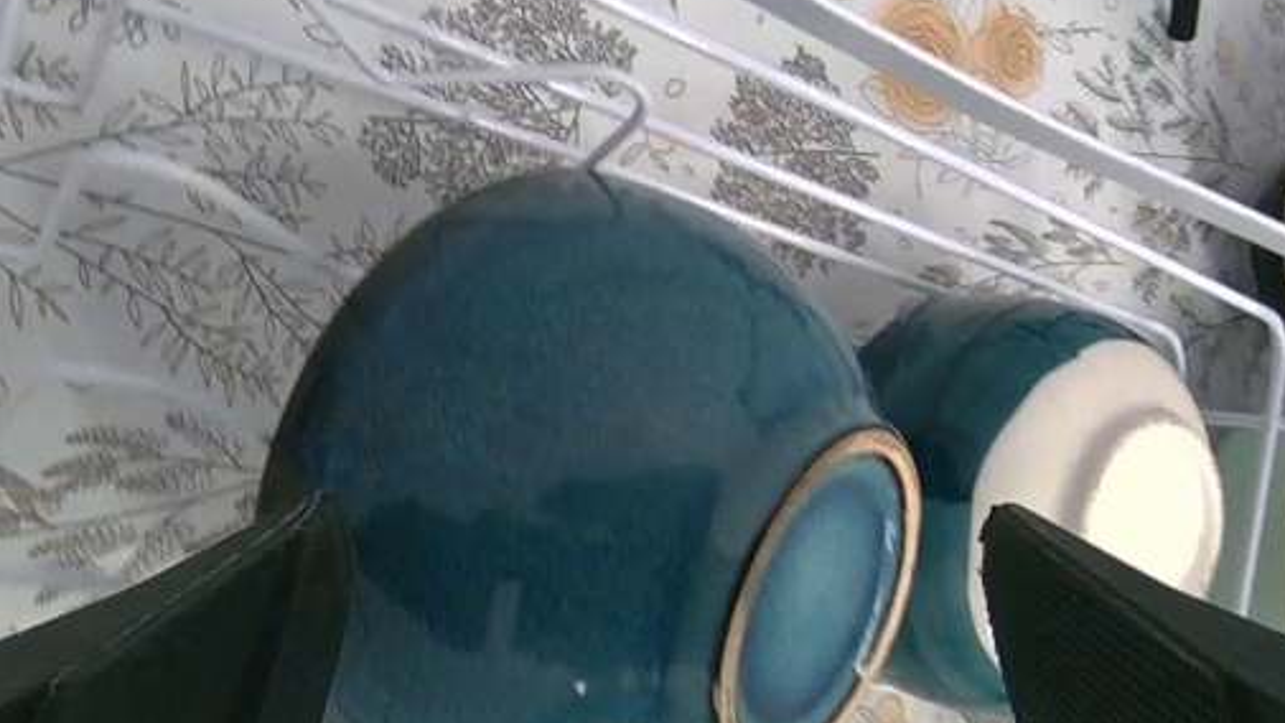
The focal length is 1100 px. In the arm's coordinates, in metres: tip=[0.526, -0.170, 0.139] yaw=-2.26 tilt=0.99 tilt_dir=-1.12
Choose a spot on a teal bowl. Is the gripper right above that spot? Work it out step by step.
Teal bowl: pixel (599, 444)
Spot straight below the gripper: (650, 514)
Offset right in the image: about -0.005 m
Offset up in the image: about 0.010 m
Image right, in the arm's axes = (cos(yaw), sin(yaw)) = (cos(-2.26), sin(-2.26)) = (-0.636, -0.772)
Image up, in the arm's axes = (-sin(yaw), cos(yaw)) = (0.772, -0.636)
Move = offset right * image right + offset up * image up = -0.005 * (-0.636, -0.772) + 0.010 * (0.772, -0.636) = (0.011, -0.003) m
Goal = tip + move = (0.526, -0.170) + (0.011, -0.003) = (0.537, -0.173) m
Distance to move = sqrt(0.011^2 + (-0.003)^2) = 0.011 m
Lined up (within 0.02 m)? 0.011 < 0.02, so yes
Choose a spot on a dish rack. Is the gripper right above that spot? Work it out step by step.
Dish rack: pixel (334, 54)
Spot straight below the gripper: (650, 514)
Offset right in the image: about -0.012 m
Offset up in the image: about 0.090 m
Image right, in the arm's axes = (cos(yaw), sin(yaw)) = (cos(-2.26), sin(-2.26)) = (-0.636, -0.772)
Image up, in the arm's axes = (-sin(yaw), cos(yaw)) = (0.772, -0.636)
Move = offset right * image right + offset up * image up = -0.012 * (-0.636, -0.772) + 0.090 * (0.772, -0.636) = (0.077, -0.048) m
Goal = tip + move = (0.526, -0.170) + (0.077, -0.048) = (0.603, -0.218) m
Distance to move = sqrt(0.077^2 + (-0.048)^2) = 0.091 m
Lined up (within 0.02 m)? 0.091 >= 0.02, so no
